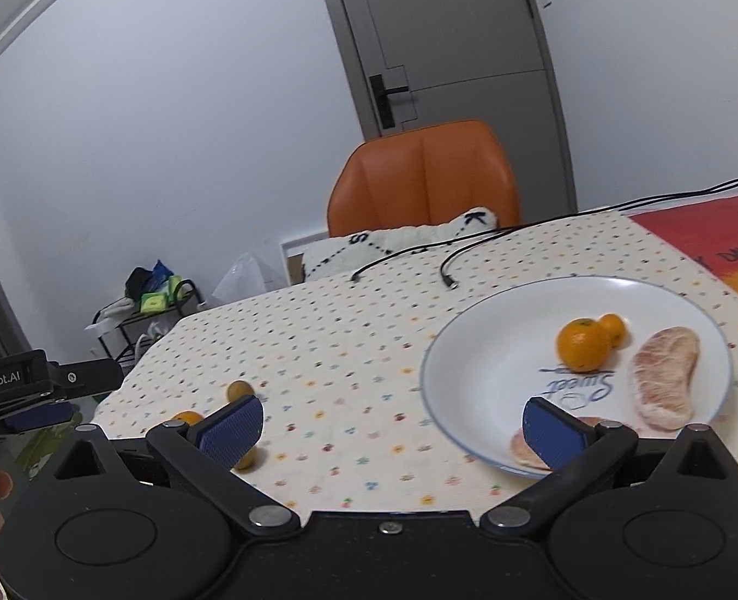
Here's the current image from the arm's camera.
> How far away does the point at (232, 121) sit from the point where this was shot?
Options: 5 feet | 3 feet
5 feet
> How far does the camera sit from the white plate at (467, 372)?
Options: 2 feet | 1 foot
1 foot
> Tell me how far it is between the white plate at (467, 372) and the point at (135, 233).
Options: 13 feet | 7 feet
7 feet
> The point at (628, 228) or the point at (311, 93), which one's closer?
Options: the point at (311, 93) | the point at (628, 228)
the point at (628, 228)
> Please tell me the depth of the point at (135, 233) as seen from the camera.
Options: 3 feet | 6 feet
6 feet
